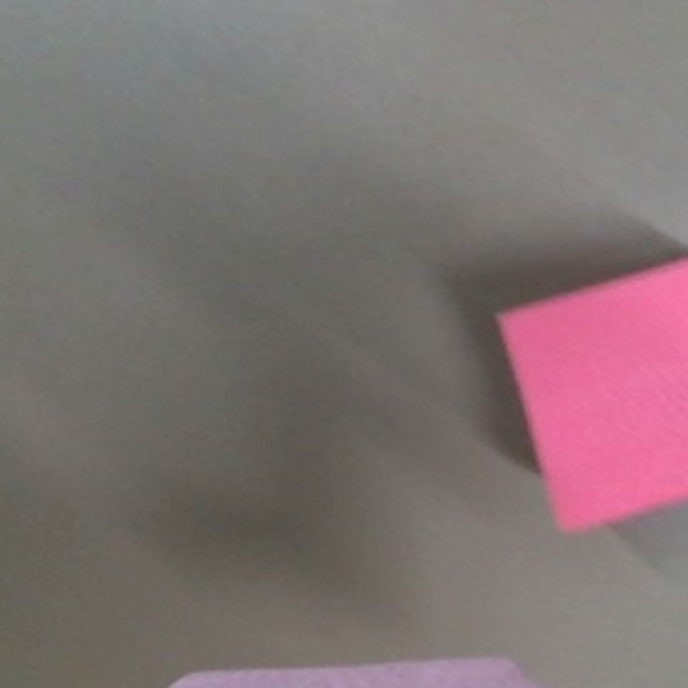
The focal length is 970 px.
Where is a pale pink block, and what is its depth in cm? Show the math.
Location: (639, 371)
Edges: (616, 282), (673, 502)
Span in the image = sqrt((673 - 616)^2 + (502 - 282)^2) = 227 px
Actual span: about 5.8 cm
Depth = focal length * actual span / span in the image = 970 * 5.8 / 227 = 24.8 cm
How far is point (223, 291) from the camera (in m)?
0.324
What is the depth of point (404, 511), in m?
0.321
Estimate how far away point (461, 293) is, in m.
0.309
